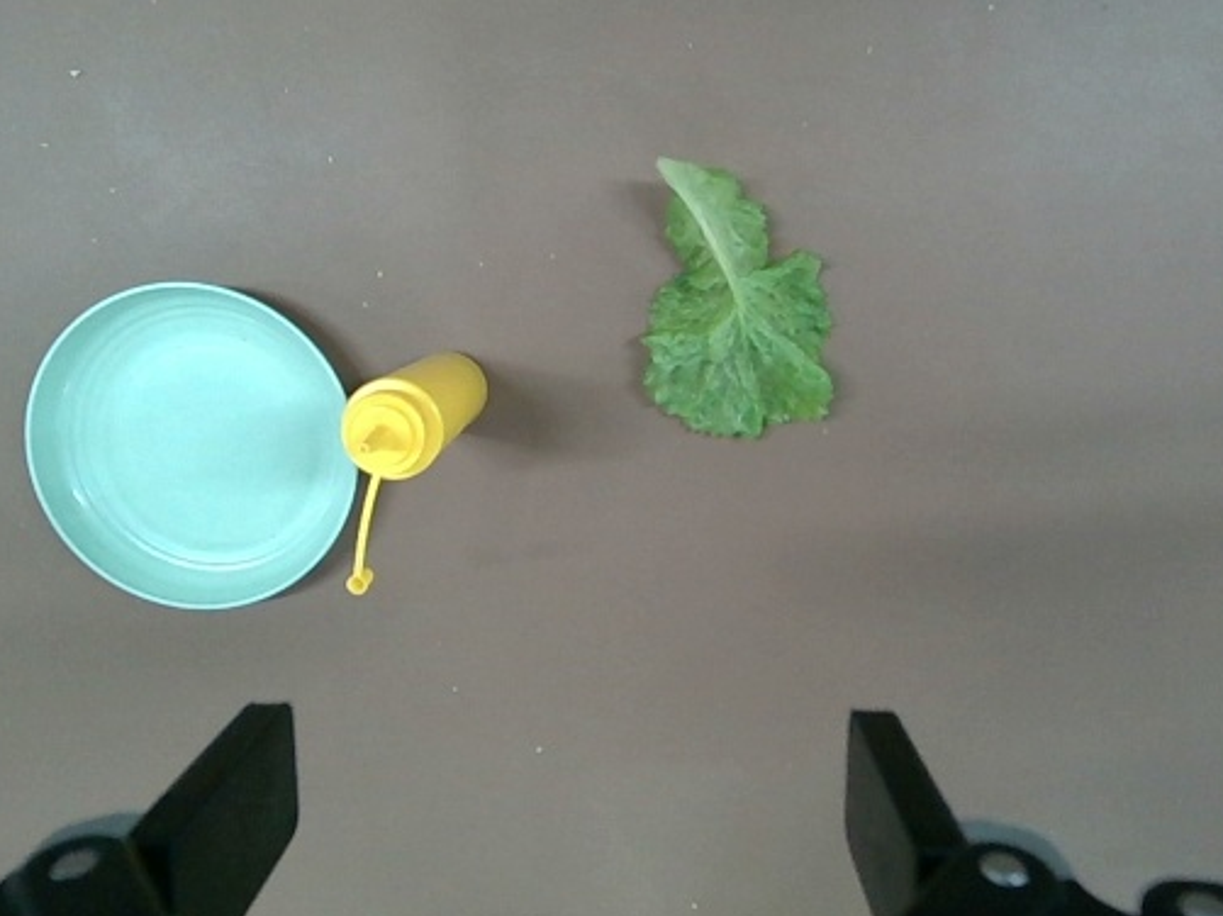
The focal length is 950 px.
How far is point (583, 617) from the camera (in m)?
0.595
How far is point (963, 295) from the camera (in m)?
0.562
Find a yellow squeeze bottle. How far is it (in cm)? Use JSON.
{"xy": [412, 417], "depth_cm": 42.2}
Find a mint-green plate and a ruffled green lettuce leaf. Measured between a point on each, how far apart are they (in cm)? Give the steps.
Mint-green plate: pixel (193, 442), depth: about 57.4 cm
Ruffled green lettuce leaf: pixel (739, 313), depth: about 54.3 cm
Offset in the image plane: about 33.8 cm
Depth offset = 57.4 - 54.3 = 3.1 cm
Distance = sqrt(offset in the image plane^2 + depth offset^2) = sqrt(33.8^2 + 3.1^2) = 33.9 cm
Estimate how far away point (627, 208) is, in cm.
55.6
